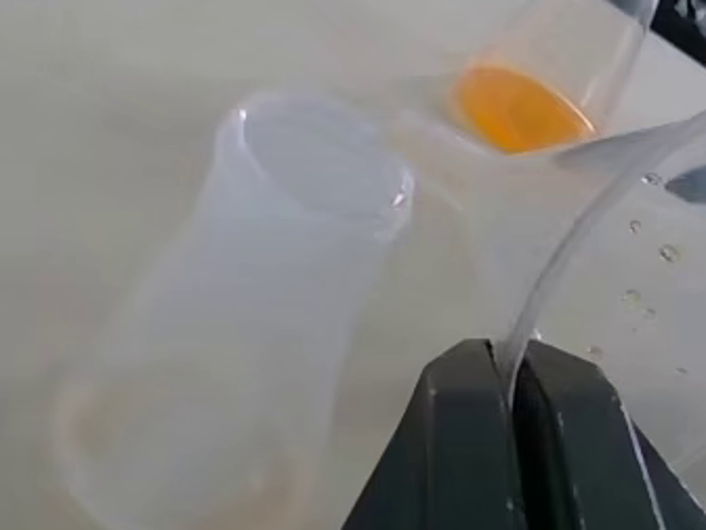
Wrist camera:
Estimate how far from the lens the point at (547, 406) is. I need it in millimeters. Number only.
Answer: 73
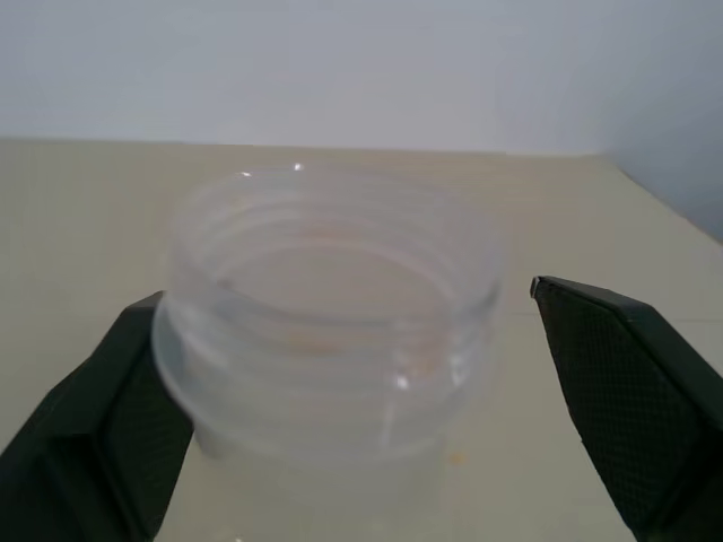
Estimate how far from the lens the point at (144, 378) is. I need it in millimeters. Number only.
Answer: 67
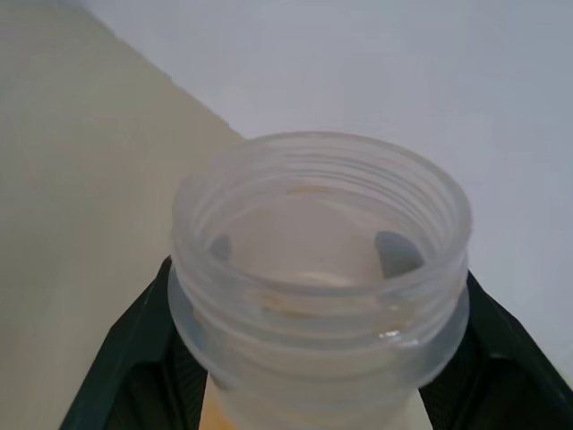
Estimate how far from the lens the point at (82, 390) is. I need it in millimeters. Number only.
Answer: 58
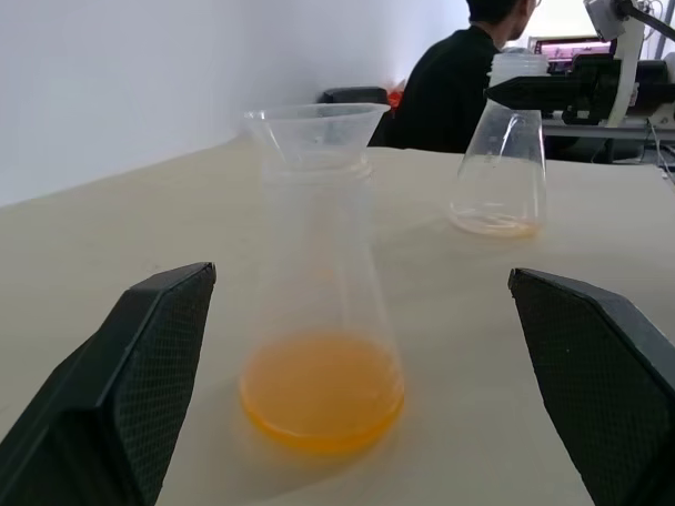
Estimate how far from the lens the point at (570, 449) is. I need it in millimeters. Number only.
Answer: 77
